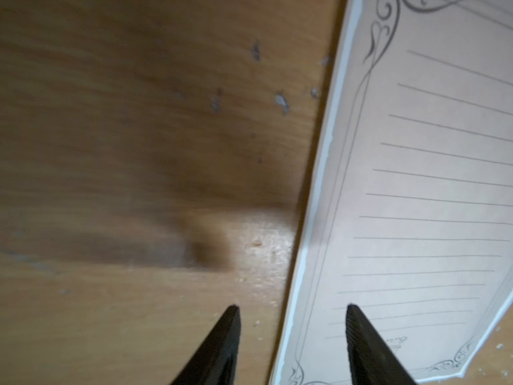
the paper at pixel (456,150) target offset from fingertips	9 cm to the right / 5 cm up / 5 cm forward
